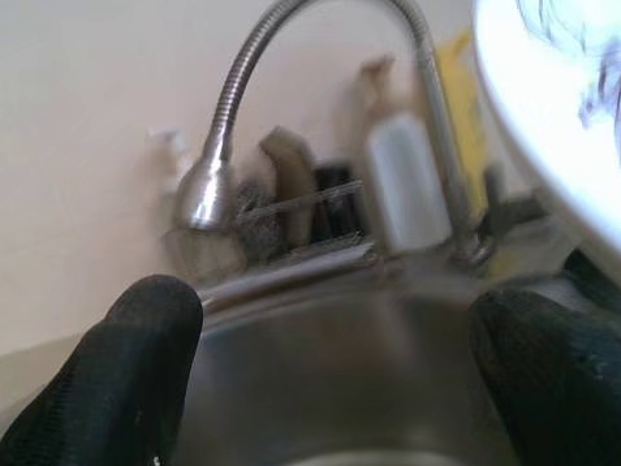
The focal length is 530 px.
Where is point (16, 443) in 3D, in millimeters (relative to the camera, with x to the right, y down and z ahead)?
(-35, 25, 61)

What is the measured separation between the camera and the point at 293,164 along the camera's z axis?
1.626 feet

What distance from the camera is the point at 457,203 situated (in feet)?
1.528

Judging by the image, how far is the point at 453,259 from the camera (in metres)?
0.481

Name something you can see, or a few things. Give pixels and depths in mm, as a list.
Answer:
- curved faucet [237, 77]: 351 mm

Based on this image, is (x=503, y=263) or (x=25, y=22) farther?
(x=25, y=22)

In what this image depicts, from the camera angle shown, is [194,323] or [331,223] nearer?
[194,323]

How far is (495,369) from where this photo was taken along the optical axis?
0.092m

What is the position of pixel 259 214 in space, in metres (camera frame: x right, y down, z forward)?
(-0.050, -0.018, 0.516)

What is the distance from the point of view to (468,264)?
0.469m

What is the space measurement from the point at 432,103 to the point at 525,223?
169 mm

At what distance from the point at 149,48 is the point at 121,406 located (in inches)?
21.97

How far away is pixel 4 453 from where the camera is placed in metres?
0.061

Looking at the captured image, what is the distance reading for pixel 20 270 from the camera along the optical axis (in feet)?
1.946

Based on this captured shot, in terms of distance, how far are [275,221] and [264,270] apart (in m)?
0.049

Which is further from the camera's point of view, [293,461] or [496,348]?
[293,461]

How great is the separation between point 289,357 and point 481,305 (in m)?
0.409

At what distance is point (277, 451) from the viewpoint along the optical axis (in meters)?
0.489
